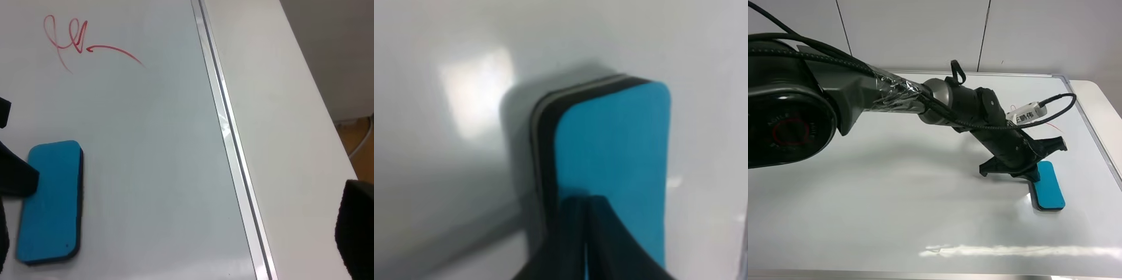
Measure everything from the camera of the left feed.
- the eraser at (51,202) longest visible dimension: 4.9 in
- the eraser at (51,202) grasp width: 2.2 in
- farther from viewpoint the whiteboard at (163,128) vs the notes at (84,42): the notes
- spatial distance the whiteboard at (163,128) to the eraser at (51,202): 5.7 in
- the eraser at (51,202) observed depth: 15.2 in
